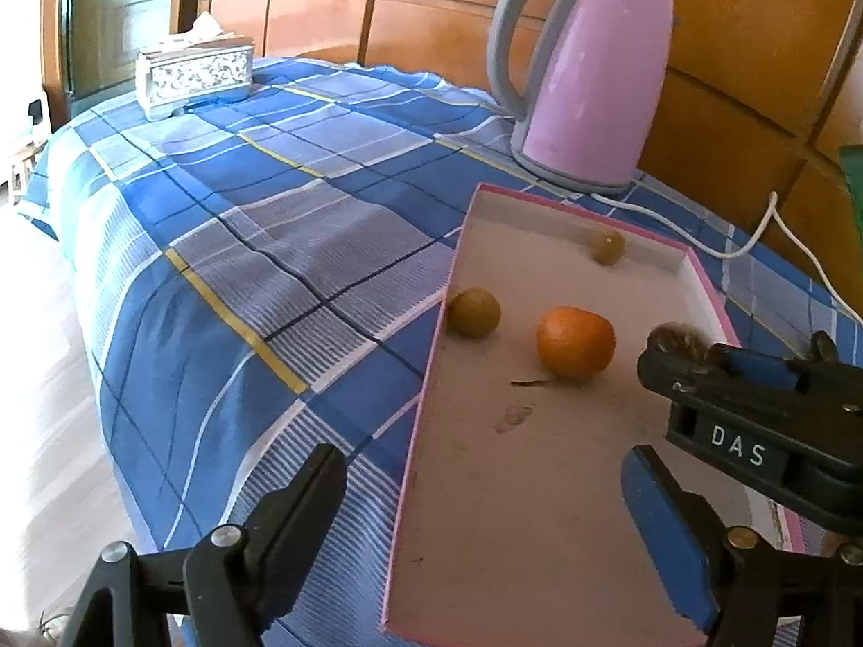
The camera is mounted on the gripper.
Operator: Check whether the width of the dull green-brown round fruit at (476,310) is under 0.04m. Return JSON.
Robot: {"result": true}
Operator: At what distance from the camera does the pink-rimmed tray appear? (Unit: m) Round it. Return JSON.
Robot: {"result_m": 0.16}
